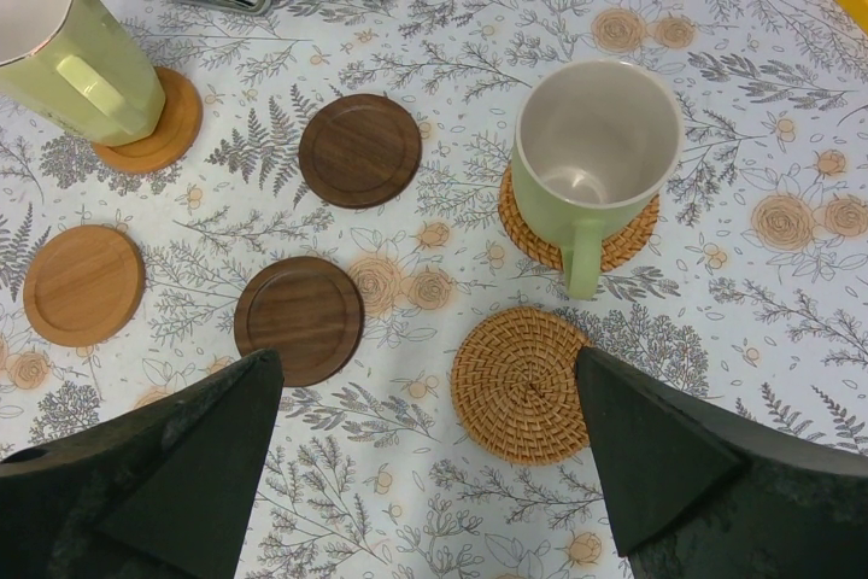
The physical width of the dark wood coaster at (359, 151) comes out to 3.5 in.
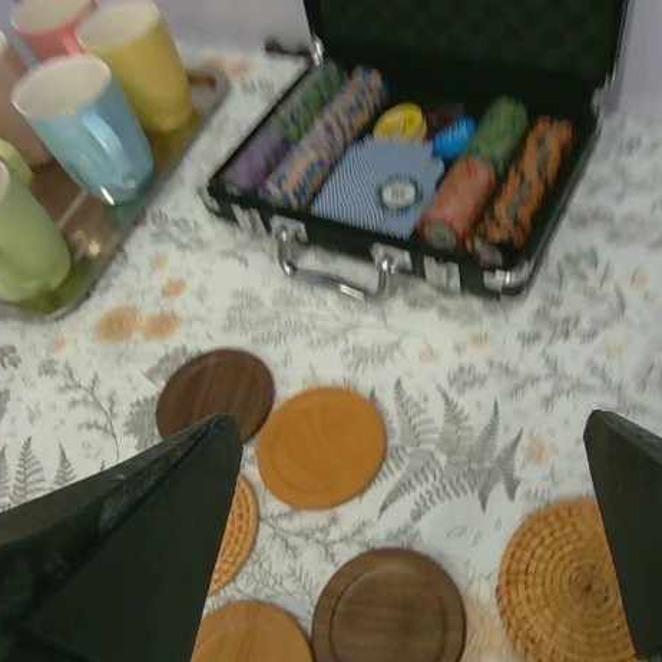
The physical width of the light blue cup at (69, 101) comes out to 3.1 in.
